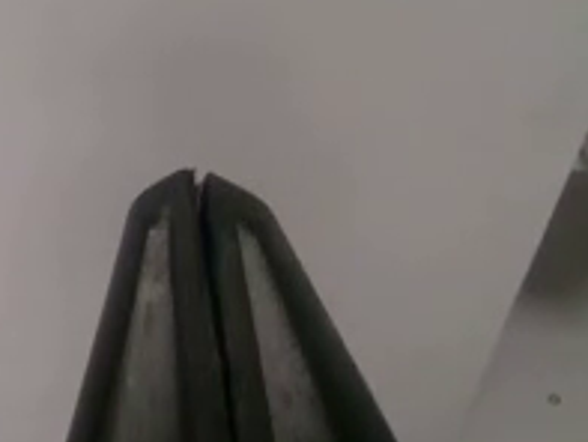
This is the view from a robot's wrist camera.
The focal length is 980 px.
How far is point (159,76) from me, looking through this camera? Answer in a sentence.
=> I'd estimate 30.6cm.
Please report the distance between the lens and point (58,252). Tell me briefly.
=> Around 34.2cm.
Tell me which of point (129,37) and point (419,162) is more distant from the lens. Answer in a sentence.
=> It would be point (419,162).
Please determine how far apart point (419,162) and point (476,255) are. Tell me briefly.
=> Roughly 5.8cm in a straight line.
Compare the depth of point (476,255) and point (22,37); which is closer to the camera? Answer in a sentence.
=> It's point (22,37).
